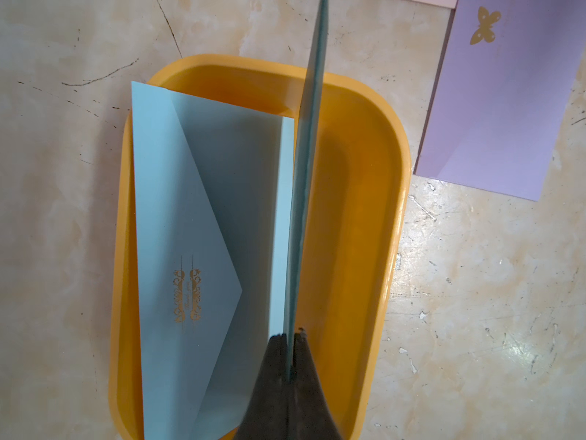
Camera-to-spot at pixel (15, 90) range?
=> 7.2 inches.
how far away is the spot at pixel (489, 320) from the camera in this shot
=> Approximately 9.3 inches.
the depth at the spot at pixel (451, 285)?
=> Roughly 9.0 inches.
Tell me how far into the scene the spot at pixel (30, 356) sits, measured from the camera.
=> That's 8.4 inches.
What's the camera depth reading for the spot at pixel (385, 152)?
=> Roughly 6.0 inches from the viewpoint.
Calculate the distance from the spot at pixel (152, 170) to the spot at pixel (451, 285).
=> 9.9 inches
